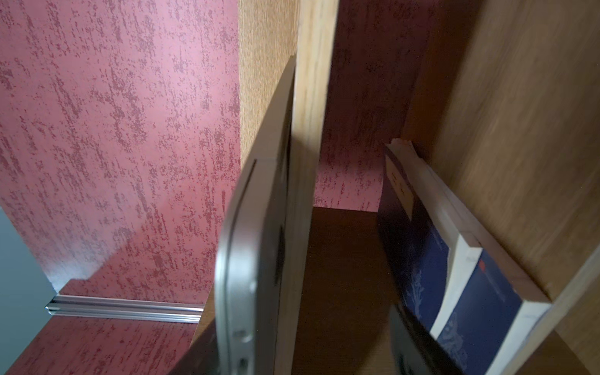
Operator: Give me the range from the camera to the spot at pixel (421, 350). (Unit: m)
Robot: Approximately 0.077 m.
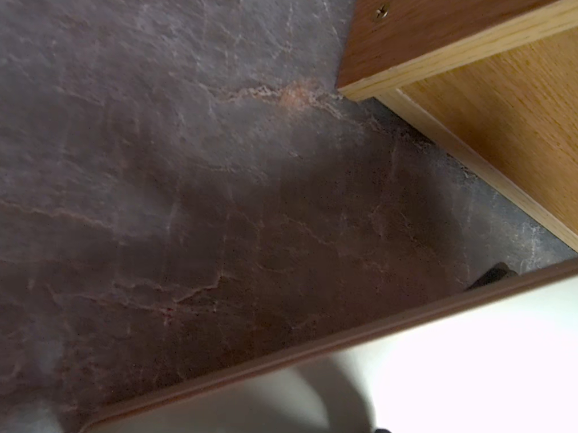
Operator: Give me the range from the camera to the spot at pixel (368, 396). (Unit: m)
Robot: Approximately 0.102 m.
